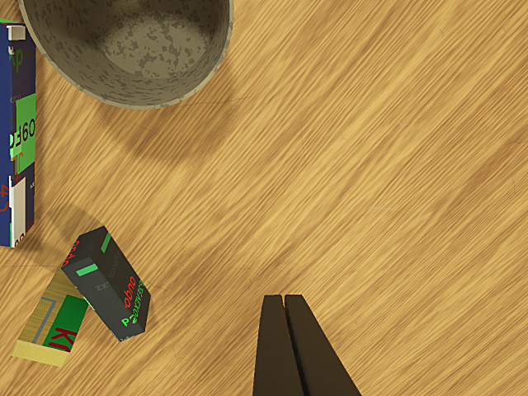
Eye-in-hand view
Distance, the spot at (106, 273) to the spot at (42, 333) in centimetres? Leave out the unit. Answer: 4
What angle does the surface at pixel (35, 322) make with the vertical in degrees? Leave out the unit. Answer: 0
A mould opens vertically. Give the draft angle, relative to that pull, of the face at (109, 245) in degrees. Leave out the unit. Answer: 0
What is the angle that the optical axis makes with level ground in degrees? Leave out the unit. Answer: 63
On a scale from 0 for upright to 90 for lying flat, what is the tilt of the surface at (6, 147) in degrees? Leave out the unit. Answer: 89
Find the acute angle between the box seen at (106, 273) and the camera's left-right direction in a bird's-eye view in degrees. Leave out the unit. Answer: 70
